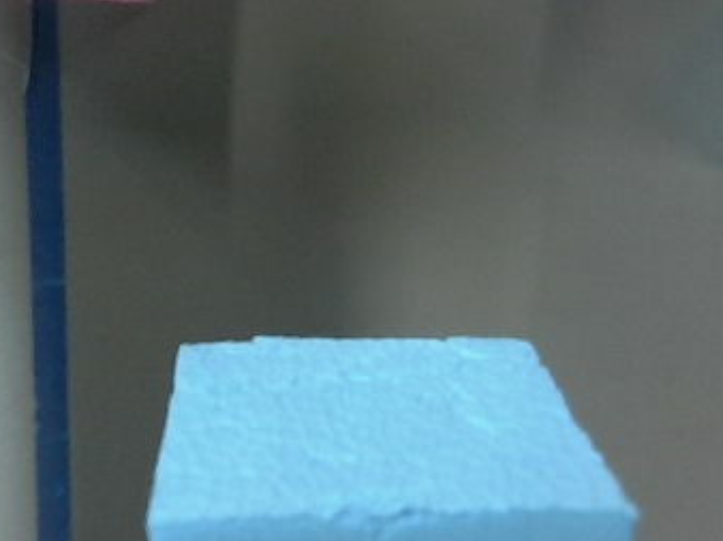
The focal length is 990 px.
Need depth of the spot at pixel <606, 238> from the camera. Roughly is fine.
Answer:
The camera is separated from the spot at pixel <606, 238> by 303 mm.
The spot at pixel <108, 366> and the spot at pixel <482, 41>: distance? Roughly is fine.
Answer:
The distance from the spot at pixel <108, 366> to the spot at pixel <482, 41> is 144 mm.
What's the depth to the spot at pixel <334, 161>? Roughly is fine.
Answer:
The spot at pixel <334, 161> lies at roughly 284 mm from the camera.
